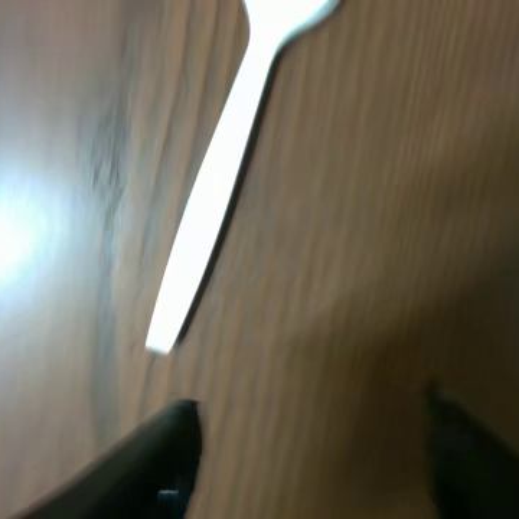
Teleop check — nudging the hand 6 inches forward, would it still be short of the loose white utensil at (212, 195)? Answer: No
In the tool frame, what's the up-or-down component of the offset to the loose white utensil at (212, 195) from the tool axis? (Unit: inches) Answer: Up 1.0 inches
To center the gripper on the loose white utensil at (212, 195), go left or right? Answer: Left
